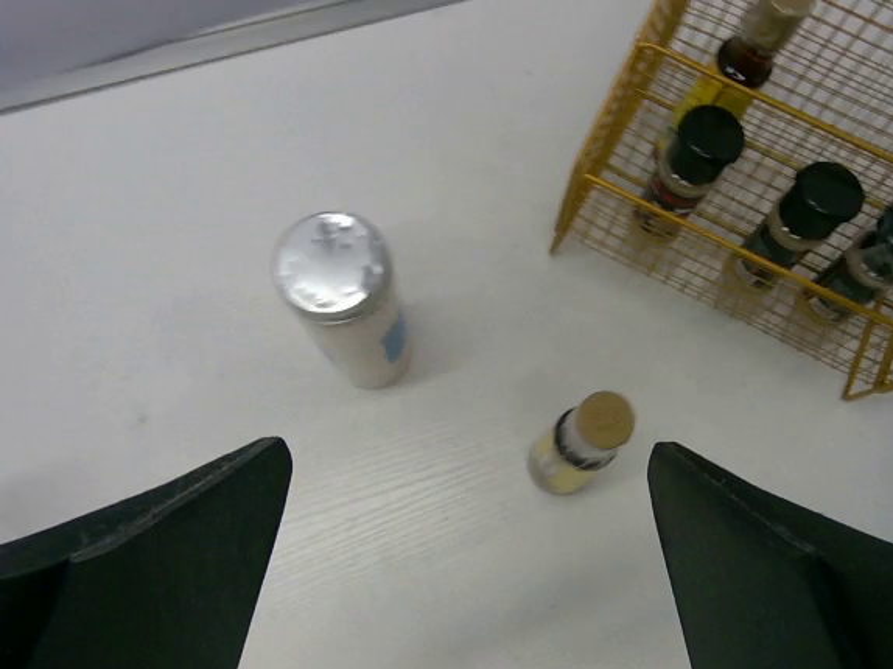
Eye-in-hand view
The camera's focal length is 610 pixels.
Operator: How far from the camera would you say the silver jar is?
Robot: 30.8 centimeters
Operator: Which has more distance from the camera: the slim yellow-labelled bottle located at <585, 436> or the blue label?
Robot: the blue label
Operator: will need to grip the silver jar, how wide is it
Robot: 5.2 centimeters
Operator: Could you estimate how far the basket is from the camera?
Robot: 54.3 centimeters
